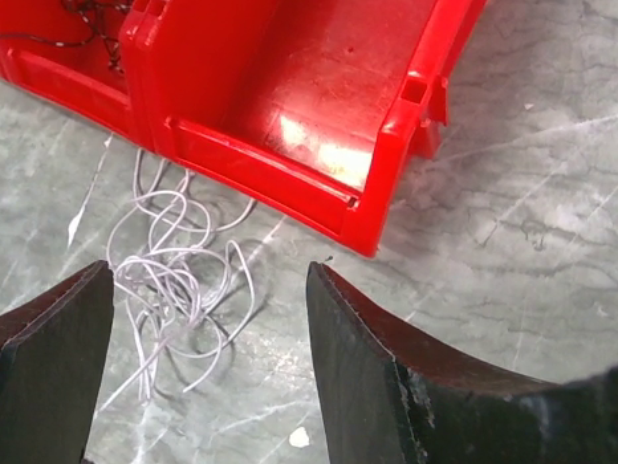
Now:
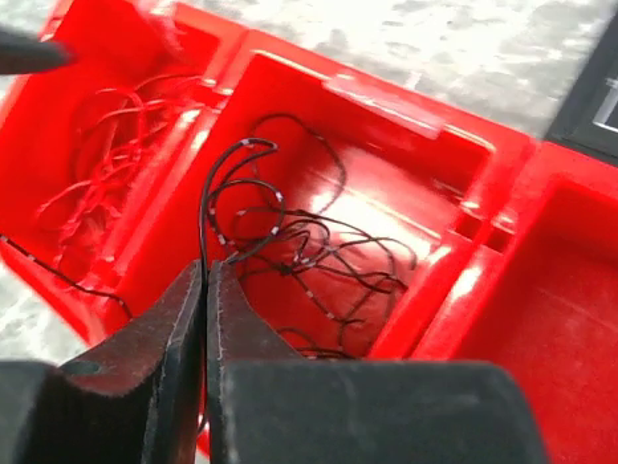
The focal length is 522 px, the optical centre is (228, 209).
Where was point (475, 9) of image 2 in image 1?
out of view
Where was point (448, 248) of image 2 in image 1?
out of view
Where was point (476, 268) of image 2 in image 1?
out of view
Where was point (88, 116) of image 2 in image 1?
out of view
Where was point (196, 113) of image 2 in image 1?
out of view
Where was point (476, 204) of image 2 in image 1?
out of view
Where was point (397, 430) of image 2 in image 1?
on the gripper
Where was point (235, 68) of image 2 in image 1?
out of view
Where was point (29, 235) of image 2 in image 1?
out of view
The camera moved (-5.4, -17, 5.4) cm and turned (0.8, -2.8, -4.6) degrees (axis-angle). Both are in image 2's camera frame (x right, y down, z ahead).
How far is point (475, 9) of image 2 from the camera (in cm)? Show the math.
In image 1: out of view, so can't triangulate
Depth by eye: about 25.8 cm
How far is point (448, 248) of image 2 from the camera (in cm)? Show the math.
In image 1: out of view, so can't triangulate
Depth by eye: about 16.8 cm
